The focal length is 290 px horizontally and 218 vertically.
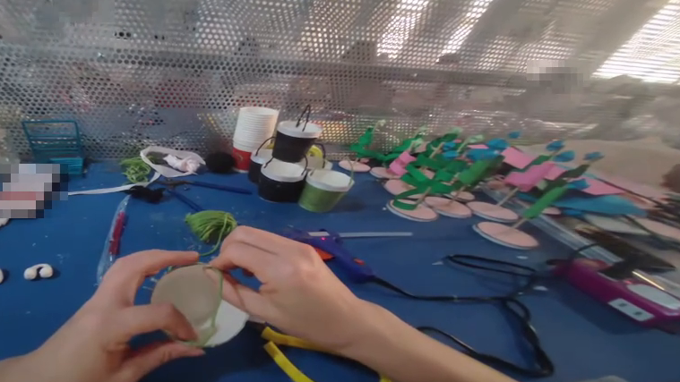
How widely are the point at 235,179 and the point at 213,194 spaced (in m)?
0.087

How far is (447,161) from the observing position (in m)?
0.558

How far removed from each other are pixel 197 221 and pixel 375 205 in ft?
1.192

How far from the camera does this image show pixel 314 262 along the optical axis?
0.626 feet

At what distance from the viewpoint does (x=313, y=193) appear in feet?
1.632

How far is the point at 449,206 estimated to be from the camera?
2.255 ft

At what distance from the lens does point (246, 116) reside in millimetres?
538

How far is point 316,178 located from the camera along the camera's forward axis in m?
0.501

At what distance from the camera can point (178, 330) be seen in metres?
0.153

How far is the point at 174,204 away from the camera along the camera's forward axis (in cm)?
40.8

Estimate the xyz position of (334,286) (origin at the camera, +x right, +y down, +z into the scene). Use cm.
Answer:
(-0.2, 7.8, 19.6)

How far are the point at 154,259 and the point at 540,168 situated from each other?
0.668 metres

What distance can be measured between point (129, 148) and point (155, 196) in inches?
8.79

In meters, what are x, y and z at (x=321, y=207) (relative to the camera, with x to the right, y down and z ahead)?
(-0.026, 0.036, 0.519)

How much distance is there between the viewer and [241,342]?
241 mm

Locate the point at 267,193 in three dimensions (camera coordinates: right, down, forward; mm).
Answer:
(-109, 4, 497)

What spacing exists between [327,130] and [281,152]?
763 mm
